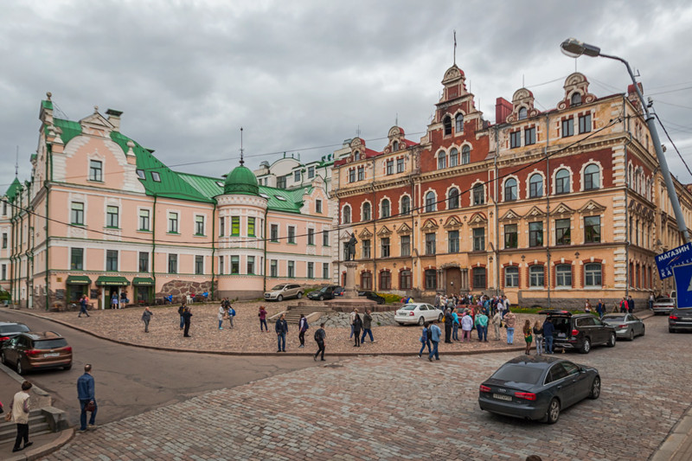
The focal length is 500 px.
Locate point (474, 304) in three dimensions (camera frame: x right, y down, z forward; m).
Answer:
(9.73, 5.63, 38.25)

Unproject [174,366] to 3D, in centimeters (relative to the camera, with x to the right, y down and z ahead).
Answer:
(-669, 529, 1967)

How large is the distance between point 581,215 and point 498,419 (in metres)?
33.6

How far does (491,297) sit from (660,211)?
19614mm

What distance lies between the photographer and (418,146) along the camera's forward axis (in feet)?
174

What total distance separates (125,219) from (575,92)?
135 feet

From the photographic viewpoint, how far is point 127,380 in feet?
56.3

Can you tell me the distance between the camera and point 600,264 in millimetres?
40344

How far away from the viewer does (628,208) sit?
40031 mm

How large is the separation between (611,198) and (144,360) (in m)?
35.9

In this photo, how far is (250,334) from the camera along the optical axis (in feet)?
92.9

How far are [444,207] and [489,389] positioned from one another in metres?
39.5

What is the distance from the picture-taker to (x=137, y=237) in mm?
47219

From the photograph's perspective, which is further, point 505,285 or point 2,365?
point 505,285

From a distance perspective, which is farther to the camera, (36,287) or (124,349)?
(36,287)

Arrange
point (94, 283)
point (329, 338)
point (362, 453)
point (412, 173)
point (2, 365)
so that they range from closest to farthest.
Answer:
point (362, 453)
point (2, 365)
point (329, 338)
point (94, 283)
point (412, 173)

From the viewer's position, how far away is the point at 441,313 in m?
32.1

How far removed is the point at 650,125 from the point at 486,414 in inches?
321

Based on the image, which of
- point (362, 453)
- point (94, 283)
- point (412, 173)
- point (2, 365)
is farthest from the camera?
point (412, 173)

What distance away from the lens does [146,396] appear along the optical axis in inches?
597

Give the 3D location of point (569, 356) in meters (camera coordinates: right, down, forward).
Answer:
(9.44, 5.33, 21.31)

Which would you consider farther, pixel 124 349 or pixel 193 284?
pixel 193 284

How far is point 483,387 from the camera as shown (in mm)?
12289
